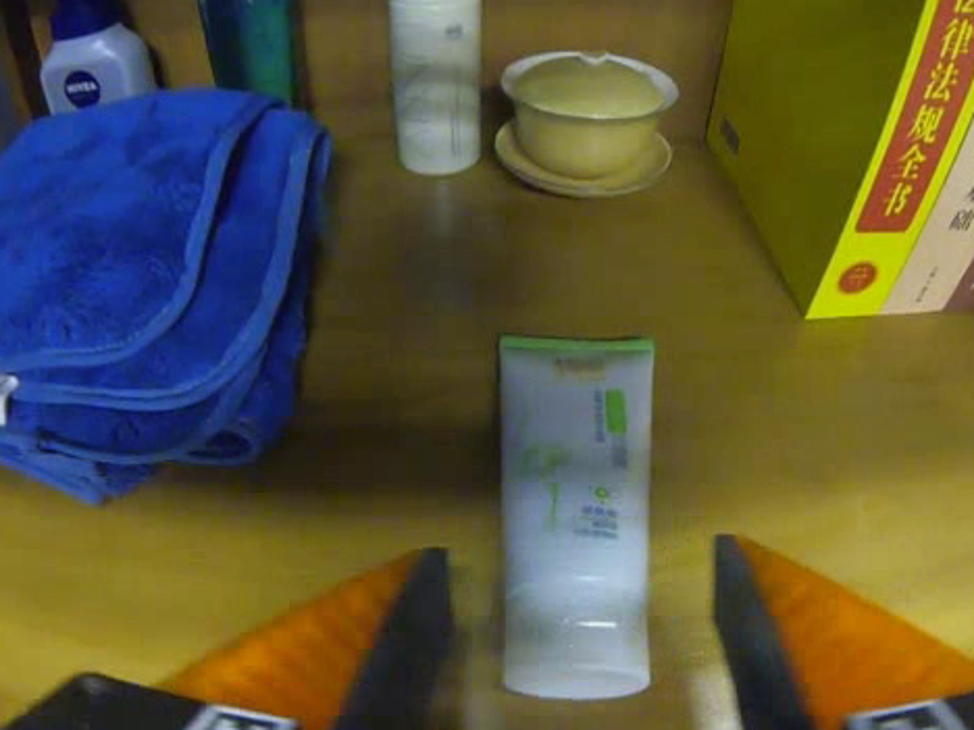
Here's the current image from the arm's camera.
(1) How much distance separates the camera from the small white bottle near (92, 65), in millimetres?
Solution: 263
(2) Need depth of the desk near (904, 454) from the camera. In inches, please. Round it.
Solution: 9
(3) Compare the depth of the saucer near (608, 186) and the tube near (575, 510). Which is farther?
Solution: saucer
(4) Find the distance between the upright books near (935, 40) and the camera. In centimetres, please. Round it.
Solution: 19
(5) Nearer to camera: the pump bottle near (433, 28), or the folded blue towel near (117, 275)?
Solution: folded blue towel
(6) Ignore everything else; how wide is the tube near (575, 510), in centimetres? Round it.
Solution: 4
